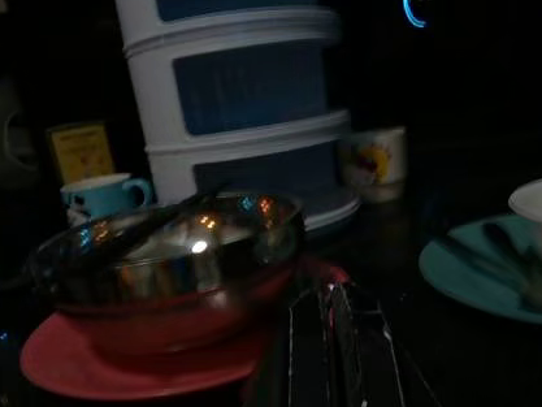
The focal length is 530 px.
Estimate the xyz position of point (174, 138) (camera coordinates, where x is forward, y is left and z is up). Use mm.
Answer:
(531, 94, 64)

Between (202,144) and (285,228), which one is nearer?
(285,228)

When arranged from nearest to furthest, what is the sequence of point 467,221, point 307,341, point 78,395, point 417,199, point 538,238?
point 307,341, point 78,395, point 538,238, point 467,221, point 417,199

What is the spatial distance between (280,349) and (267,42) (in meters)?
0.448

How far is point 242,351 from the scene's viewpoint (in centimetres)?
29.6

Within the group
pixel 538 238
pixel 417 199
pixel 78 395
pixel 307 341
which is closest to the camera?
pixel 307 341

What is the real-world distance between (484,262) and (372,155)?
27.9 cm

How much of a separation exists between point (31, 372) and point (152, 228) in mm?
107

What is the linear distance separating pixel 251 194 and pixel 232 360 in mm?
141

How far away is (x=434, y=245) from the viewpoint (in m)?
0.404

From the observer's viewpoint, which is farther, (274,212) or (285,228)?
(274,212)

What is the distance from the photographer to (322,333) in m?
0.085

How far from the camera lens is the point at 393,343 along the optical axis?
0.261 ft

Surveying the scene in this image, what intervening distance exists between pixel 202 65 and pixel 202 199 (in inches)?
7.03

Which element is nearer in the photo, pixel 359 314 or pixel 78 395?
pixel 359 314

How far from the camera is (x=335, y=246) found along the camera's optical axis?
495 mm

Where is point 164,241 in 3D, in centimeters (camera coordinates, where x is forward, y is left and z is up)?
(37.4, 7.4, -2.6)

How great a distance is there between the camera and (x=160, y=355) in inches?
12.21

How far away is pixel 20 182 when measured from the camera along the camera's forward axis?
62.9cm

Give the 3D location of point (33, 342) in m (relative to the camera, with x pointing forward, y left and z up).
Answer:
(0.344, 0.155, -0.091)

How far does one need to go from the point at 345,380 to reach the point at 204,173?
46.6 cm

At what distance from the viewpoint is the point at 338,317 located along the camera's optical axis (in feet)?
0.292

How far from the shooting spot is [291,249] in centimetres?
30.8
